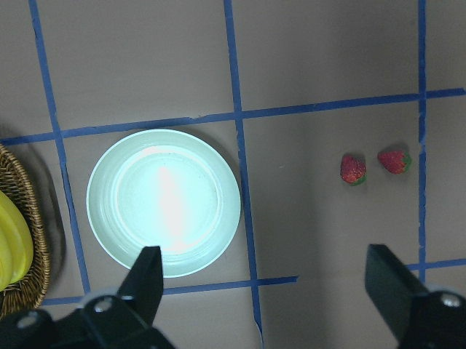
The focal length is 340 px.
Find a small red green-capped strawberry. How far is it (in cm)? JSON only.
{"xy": [352, 170], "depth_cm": 43.1}
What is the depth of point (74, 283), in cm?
48.4
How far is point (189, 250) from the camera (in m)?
0.467
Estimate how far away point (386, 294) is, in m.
0.126
